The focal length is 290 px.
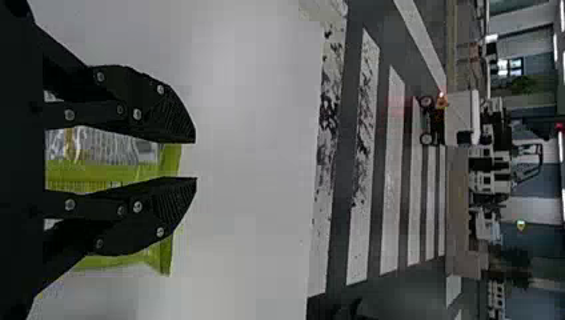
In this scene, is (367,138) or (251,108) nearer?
(251,108)

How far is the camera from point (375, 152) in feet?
9.196

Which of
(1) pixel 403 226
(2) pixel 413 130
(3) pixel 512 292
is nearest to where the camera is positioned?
(1) pixel 403 226

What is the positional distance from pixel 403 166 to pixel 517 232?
427.76 inches

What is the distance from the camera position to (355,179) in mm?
2448

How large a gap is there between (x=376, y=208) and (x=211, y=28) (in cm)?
267.5

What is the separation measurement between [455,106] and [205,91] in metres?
4.311

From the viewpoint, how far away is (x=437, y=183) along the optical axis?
5.072 meters

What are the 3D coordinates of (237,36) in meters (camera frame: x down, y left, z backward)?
(-0.179, 0.072, -0.422)

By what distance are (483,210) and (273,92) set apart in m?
9.101

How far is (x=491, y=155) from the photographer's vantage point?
7719 millimetres

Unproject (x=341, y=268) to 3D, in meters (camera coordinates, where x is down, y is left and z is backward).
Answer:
(0.848, -0.422, -2.225)

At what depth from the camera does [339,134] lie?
2.237m

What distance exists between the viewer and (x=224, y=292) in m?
0.388

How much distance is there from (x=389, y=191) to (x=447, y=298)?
12.666ft

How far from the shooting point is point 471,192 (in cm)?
821.1

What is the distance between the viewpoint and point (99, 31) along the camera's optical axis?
10.95 inches

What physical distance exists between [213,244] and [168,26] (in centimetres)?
27.4

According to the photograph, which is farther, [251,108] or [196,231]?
[251,108]

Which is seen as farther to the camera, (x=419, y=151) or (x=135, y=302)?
(x=419, y=151)

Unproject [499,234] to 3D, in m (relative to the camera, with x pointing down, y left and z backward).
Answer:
(1.999, -5.625, -7.612)

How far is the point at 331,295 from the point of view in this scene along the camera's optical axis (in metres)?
2.082

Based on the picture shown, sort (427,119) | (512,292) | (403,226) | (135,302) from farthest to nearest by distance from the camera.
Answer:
(512,292)
(427,119)
(403,226)
(135,302)
